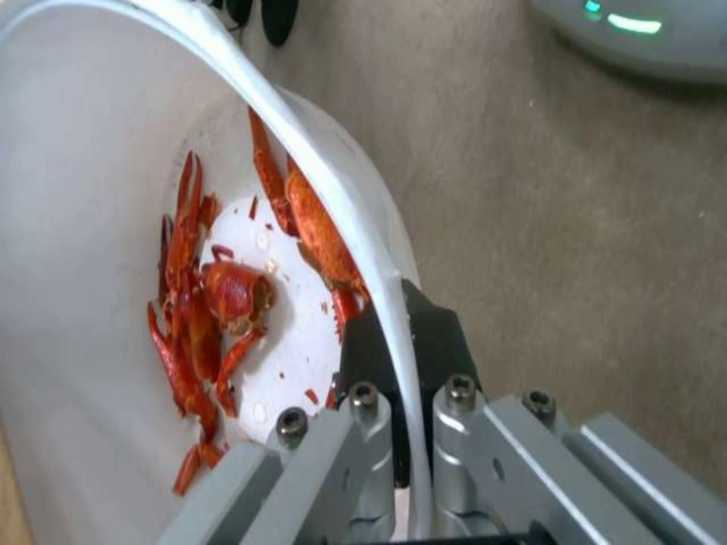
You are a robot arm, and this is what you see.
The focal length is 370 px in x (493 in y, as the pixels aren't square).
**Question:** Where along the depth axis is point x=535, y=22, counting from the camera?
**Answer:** 28.1 inches.

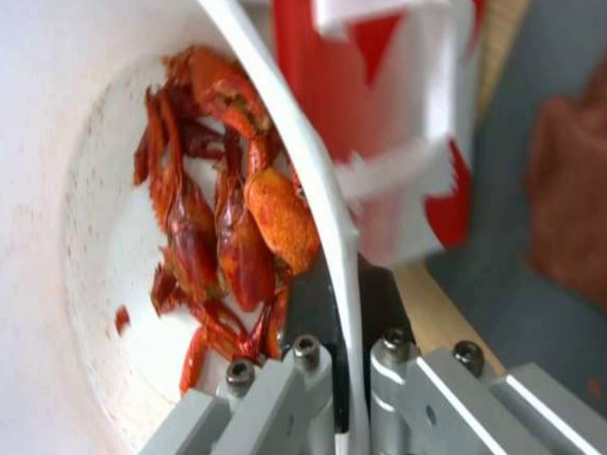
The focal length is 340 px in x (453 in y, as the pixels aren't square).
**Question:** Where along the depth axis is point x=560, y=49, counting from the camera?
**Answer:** 14.5 inches.

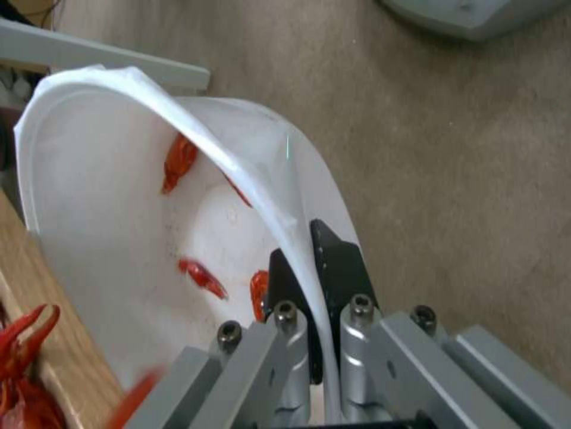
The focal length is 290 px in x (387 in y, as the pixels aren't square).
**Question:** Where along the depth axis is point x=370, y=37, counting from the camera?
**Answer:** 30.9 inches.

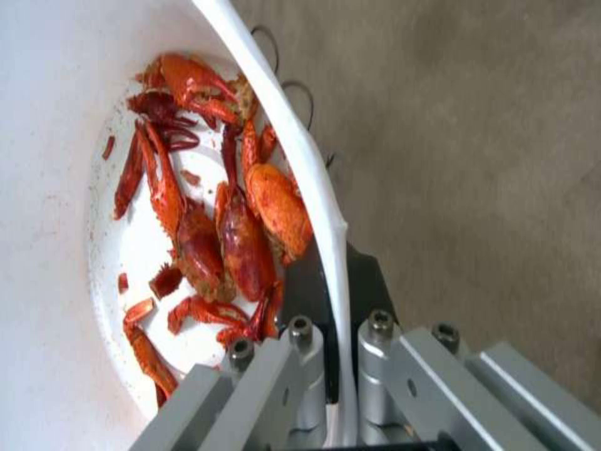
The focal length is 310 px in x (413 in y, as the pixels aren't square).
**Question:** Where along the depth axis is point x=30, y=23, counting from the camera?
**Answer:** 6.1 inches.

